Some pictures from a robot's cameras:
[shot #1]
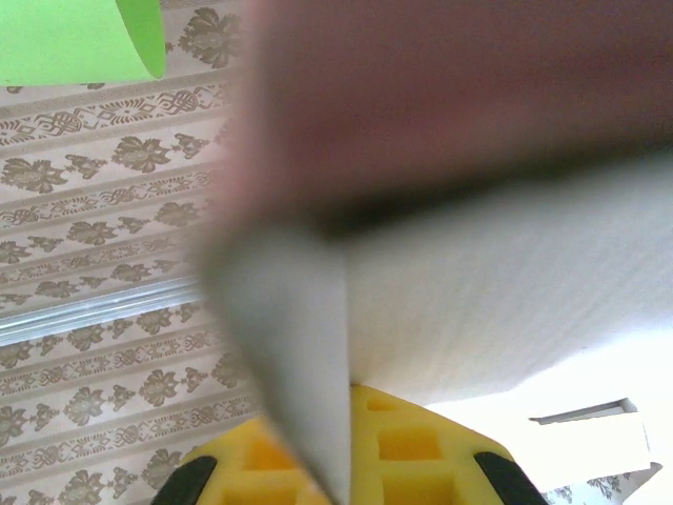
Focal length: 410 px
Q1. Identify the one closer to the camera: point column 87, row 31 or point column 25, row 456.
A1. point column 87, row 31

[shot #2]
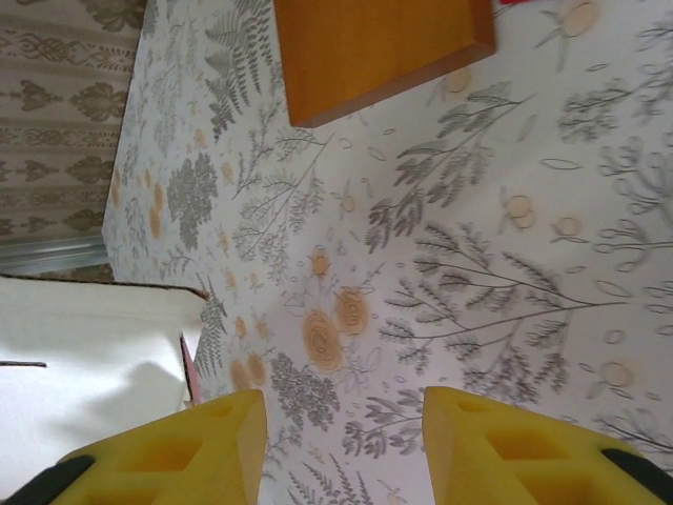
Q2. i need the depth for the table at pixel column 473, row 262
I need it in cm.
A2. 18.1

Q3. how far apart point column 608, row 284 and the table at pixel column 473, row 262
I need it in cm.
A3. 5.3

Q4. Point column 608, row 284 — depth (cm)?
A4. 14.2

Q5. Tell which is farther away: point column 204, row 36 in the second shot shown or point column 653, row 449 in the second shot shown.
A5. point column 204, row 36 in the second shot shown

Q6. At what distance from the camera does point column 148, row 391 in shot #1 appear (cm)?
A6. 75.9

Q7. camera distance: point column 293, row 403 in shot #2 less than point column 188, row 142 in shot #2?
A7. yes

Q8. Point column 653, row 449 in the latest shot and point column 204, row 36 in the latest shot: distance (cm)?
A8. 38.5

